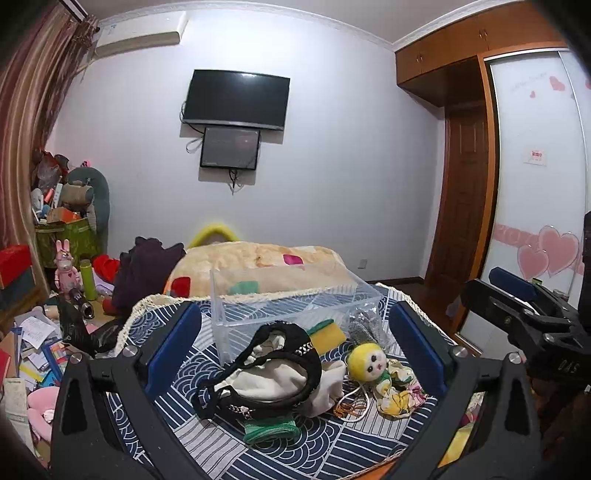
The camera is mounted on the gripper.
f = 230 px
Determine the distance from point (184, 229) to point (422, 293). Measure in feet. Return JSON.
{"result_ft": 8}
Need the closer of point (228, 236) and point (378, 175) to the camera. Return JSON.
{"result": "point (228, 236)"}
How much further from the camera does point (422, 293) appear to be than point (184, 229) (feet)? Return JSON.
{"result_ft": 2}
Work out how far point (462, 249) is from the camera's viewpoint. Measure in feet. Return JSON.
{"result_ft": 6}
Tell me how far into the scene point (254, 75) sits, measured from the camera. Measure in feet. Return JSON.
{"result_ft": 4}
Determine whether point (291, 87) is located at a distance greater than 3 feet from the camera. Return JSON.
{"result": true}
